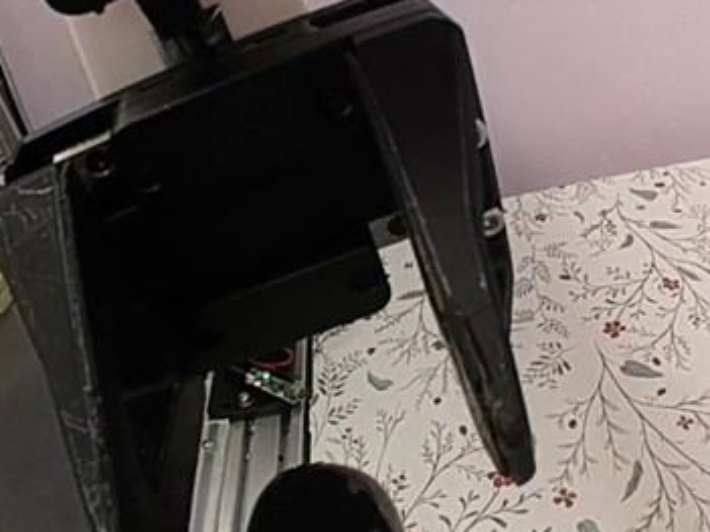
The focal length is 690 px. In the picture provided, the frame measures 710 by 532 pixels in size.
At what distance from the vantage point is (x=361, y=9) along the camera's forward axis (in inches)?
5.52

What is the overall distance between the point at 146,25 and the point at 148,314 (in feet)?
0.209

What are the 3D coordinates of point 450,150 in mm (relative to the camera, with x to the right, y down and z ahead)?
(15, -18, 106)

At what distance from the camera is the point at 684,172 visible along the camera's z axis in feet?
2.234

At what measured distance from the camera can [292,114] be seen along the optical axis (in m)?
0.131

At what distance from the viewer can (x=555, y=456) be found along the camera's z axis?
43.5 cm

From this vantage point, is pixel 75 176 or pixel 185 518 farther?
pixel 75 176

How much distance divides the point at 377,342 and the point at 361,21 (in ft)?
1.506

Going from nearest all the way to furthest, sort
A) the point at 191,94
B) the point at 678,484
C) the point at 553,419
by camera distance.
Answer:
the point at 191,94, the point at 678,484, the point at 553,419

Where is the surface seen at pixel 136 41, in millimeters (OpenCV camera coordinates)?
(-48, -51, 143)

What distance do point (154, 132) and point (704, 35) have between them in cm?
74.0

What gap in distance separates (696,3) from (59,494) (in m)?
0.794

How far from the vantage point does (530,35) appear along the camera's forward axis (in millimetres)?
686

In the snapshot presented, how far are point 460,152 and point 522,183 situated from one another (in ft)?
2.299

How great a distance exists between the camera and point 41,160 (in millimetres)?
139

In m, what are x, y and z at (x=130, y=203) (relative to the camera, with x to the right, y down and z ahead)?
(-0.046, -0.013, 0.138)

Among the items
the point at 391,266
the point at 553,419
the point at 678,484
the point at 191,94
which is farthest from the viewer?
the point at 391,266

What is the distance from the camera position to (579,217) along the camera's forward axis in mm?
654

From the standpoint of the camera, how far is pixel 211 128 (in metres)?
0.129

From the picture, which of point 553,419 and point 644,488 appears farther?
point 553,419

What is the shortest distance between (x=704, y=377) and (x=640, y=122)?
1.251ft

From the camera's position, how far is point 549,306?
1.838 feet

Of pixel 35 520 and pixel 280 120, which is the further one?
pixel 35 520
